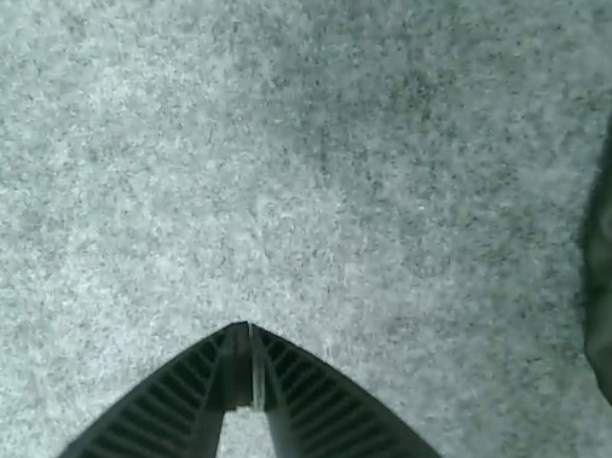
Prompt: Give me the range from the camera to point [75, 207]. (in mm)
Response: About 178 mm.

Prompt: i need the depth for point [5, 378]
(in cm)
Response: About 19.6 cm.

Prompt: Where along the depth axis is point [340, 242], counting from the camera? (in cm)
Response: About 18.6 cm.

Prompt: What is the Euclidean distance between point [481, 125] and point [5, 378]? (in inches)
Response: About 7.5 in.

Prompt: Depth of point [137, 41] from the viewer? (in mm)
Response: About 166 mm.

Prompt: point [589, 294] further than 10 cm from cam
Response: Yes.

